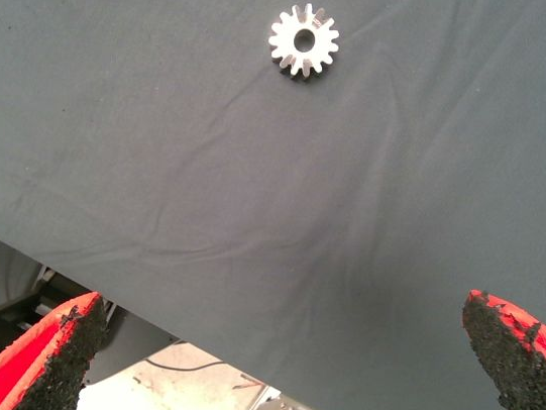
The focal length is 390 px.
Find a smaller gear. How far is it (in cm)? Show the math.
Position in the image: (302, 38)
Endpoints: (280, 16), (327, 63)
Size in the image = √((327 - 280)² + (63 - 16)²) = 66 px
Actual size ≈ 5.1 cm
Distance = focal length × actual size / size in the image = 390 × 5.1 / 66 = 30.1 cm
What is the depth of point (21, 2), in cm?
31.3
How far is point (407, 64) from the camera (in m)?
0.315
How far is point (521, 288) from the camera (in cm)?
35.4
